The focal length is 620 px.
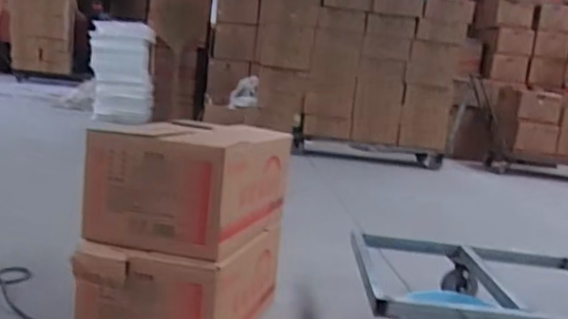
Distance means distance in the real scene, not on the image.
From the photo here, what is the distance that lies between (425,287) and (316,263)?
44.8 centimetres

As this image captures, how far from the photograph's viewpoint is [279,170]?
2.06m

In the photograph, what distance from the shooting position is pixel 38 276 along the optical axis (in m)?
2.18

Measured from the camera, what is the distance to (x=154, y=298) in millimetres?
1636

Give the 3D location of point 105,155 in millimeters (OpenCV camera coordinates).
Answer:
(-466, -11, 1624)

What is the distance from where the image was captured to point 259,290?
6.503 feet

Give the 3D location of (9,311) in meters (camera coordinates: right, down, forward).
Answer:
(-0.835, 0.463, 1.884)

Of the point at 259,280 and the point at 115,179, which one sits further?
the point at 259,280

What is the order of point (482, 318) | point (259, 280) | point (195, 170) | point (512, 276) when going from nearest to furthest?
point (195, 170) < point (482, 318) < point (259, 280) < point (512, 276)

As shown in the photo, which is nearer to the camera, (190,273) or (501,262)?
(190,273)

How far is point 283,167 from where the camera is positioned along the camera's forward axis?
209.3 cm

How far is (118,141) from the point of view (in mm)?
1619

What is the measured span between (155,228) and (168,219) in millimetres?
44

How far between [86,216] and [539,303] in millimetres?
1610

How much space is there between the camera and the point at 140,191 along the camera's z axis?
5.333 feet

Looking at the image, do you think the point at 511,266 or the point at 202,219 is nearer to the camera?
the point at 202,219

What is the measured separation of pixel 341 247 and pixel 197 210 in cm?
122.7

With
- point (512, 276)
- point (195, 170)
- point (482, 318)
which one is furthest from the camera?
point (512, 276)

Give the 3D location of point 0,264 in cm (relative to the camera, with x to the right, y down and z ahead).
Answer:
(-104.4, 38.7, 228.6)

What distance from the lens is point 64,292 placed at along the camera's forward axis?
2.04 meters

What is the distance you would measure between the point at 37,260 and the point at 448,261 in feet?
5.18

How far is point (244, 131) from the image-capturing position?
1925 mm

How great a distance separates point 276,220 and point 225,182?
0.49m
